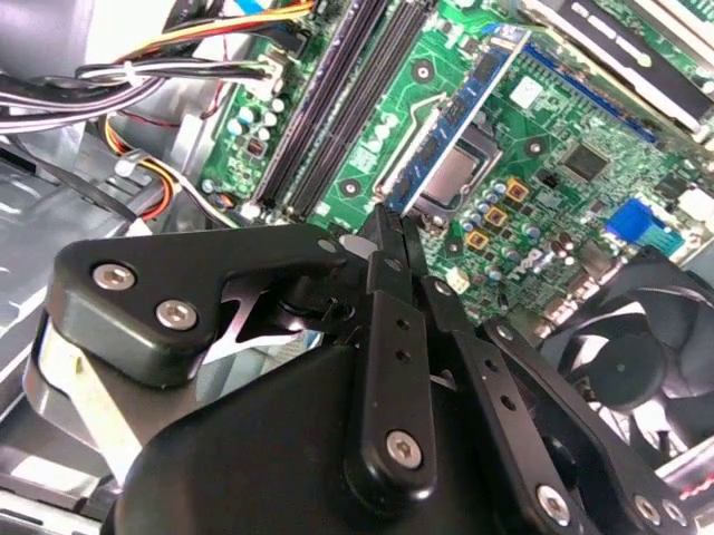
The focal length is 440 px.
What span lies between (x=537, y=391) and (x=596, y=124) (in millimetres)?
187

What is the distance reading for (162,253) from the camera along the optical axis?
3.36 inches

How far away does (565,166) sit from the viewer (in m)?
0.248

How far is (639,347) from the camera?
7.64 inches

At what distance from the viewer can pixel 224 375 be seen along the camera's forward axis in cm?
31.1

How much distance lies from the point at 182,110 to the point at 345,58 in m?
0.104

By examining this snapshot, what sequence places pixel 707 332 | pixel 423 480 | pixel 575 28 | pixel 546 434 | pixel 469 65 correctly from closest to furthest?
pixel 423 480 < pixel 546 434 < pixel 575 28 < pixel 707 332 < pixel 469 65

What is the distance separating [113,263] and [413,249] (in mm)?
96

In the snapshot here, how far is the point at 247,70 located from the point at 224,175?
0.255ft

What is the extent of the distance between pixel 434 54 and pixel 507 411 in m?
0.193

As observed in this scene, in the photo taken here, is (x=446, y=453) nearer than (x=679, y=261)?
Yes

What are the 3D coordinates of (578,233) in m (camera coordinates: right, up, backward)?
(0.137, 0.019, -0.270)

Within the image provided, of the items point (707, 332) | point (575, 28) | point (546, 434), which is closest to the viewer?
point (546, 434)

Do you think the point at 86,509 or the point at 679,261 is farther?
the point at 679,261

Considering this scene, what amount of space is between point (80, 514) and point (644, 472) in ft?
0.711

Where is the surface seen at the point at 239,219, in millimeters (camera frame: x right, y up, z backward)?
(-74, 28, -280)

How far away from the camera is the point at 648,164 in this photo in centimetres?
24.5

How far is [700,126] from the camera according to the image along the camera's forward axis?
6.59 inches

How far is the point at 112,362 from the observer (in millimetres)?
72

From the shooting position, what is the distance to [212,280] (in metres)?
0.086

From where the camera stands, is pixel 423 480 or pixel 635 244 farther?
pixel 635 244

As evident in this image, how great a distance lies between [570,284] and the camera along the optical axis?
28.5 cm

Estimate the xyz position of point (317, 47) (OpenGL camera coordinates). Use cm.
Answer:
(-1.9, 10.9, -22.1)
